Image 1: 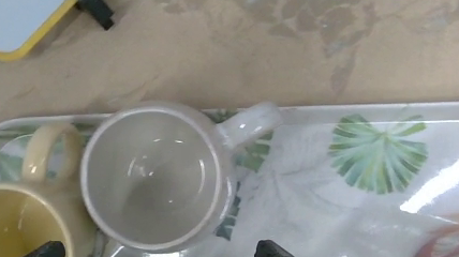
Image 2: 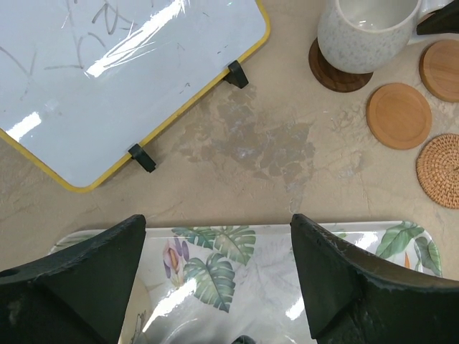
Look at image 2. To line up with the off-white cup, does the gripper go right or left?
right
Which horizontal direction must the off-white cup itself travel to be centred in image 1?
right
